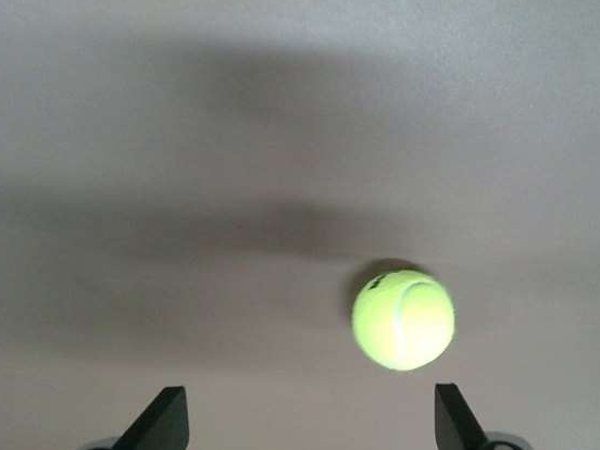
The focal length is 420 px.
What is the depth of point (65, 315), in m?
0.315
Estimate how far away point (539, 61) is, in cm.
24.6
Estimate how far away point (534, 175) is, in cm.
27.3
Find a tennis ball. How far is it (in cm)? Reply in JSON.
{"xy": [404, 320], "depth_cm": 25.1}
